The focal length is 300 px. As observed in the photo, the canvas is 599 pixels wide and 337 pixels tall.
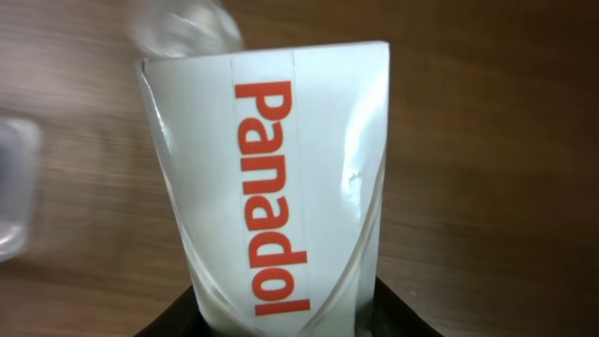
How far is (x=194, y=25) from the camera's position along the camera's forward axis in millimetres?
239

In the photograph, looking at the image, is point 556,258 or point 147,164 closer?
point 147,164

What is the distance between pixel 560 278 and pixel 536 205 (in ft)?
0.218

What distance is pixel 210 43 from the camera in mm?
239

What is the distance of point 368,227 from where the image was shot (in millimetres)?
68

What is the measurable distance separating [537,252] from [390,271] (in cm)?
13.0

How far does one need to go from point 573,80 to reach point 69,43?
1.360 ft

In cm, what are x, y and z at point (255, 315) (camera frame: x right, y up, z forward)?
(-0.9, -3.3, 6.8)

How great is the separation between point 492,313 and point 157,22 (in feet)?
1.194

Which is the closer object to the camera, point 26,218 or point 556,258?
point 26,218

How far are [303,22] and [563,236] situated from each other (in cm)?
28.5

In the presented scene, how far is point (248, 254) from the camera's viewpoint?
66 millimetres

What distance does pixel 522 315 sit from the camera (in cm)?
25.7

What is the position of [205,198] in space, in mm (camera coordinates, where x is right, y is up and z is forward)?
(-19, -7, 64)

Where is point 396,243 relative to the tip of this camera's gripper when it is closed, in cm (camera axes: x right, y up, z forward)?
(8.2, -2.8, 15.4)

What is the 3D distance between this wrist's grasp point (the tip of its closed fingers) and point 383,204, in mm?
169

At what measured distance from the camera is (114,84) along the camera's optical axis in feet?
0.771

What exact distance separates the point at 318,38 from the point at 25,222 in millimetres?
270

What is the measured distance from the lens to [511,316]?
256 mm

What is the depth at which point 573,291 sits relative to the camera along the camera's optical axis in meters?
0.259

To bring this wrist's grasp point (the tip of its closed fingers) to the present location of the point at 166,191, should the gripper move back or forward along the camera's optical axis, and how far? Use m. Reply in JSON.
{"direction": "forward", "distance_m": 0.143}

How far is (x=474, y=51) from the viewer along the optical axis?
0.253m

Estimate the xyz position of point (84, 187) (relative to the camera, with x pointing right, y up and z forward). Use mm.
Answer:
(-165, -16, 234)

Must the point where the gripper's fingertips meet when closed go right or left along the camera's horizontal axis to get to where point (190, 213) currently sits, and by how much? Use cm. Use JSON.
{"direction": "left", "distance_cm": 2.3}

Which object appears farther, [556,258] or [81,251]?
[556,258]
